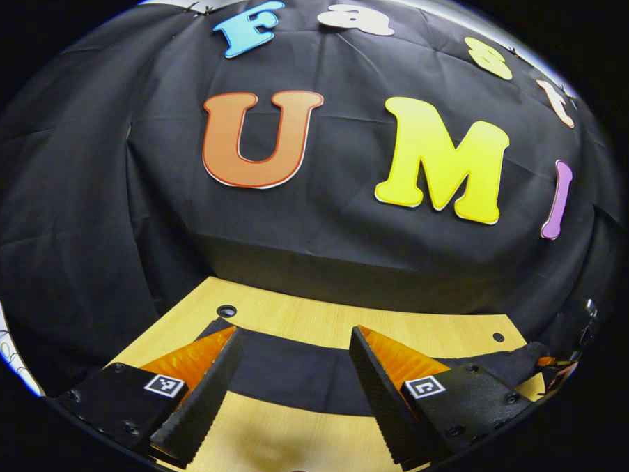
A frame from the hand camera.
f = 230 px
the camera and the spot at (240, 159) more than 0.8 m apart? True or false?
False

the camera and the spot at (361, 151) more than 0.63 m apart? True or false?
False

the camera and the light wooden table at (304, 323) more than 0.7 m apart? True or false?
False

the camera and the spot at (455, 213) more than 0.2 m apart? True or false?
True

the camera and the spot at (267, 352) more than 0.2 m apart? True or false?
True

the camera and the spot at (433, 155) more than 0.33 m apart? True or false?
True

